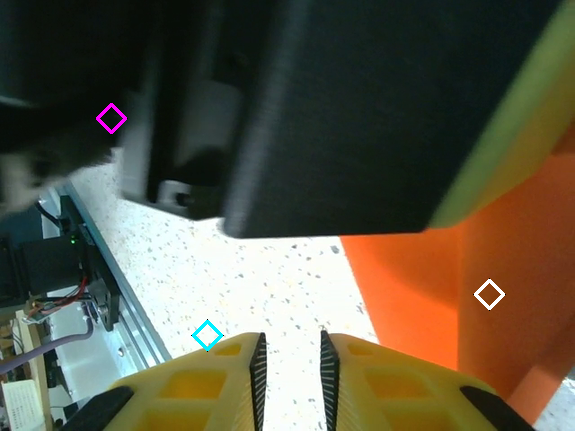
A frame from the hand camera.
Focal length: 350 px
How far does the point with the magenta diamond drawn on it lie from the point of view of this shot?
6.2 centimeters

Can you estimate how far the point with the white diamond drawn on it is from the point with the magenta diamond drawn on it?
10.2 centimeters

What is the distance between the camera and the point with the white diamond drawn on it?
9.8 centimeters

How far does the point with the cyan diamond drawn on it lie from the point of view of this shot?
23.2 centimeters

